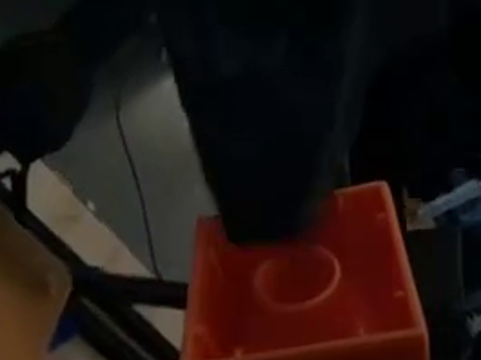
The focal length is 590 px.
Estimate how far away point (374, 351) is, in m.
0.076
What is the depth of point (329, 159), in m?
0.086
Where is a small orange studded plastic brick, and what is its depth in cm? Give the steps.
Location: (305, 337)
Edge pixels: (184, 340), (416, 294)
Size in pixels = sqrt((416 - 184)^2 + (340 - 294)^2) = 237 px
Physical size ≈ 3.2 cm
Distance from the camera = focal length * physical size / size in pixels = 590 * 3.2 / 237 = 8.0 cm
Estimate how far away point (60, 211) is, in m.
0.663
